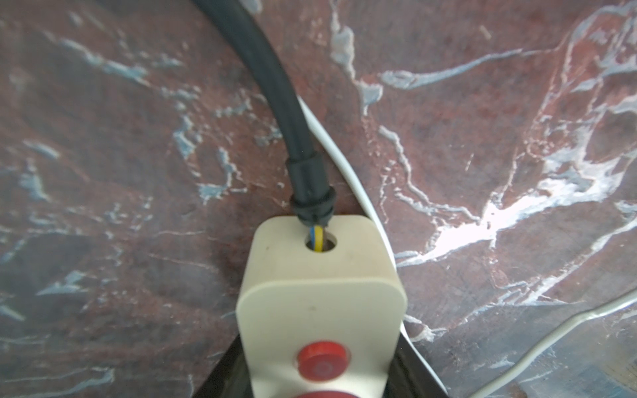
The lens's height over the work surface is 6.9 centimeters.
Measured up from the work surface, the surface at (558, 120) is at 0.0 centimeters.
